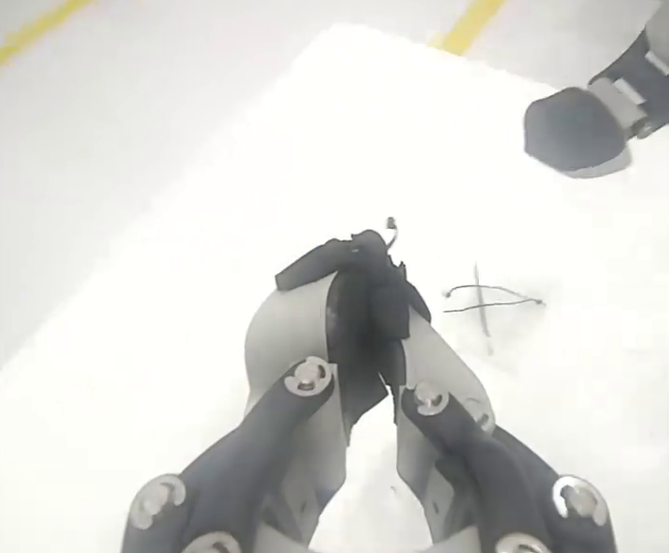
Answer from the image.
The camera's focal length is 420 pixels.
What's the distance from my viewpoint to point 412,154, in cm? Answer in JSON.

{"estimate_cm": 50.5}

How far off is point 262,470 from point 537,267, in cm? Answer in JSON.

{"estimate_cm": 41.3}

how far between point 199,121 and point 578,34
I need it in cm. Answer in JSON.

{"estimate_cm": 143.2}

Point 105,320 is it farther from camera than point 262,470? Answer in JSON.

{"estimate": true}

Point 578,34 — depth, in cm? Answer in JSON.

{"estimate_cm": 151.7}

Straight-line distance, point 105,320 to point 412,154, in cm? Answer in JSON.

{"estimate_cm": 38.4}

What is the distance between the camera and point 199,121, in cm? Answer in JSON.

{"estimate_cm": 153.2}

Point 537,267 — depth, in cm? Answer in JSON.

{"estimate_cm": 41.9}

